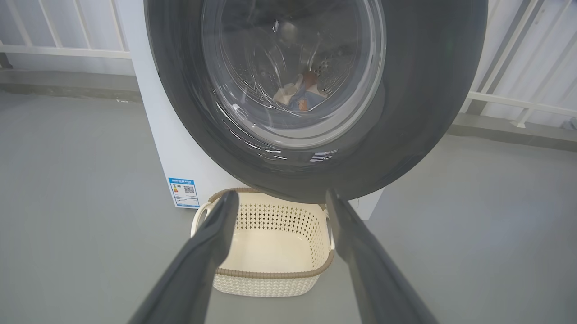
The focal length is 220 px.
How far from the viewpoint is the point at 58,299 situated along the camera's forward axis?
409 millimetres

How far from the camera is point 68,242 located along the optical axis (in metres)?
0.487

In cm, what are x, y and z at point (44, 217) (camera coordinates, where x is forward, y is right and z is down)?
(52.5, -61.8, 15.5)

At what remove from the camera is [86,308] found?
406 millimetres

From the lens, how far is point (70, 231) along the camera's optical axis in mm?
506

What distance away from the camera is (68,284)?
1.416 ft

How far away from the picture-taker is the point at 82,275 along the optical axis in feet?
1.457

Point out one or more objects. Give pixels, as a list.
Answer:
- clothes [299, 94]
- basket [270, 283]

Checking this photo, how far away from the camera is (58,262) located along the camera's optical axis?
0.457m

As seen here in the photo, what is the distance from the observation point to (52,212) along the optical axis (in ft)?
1.761
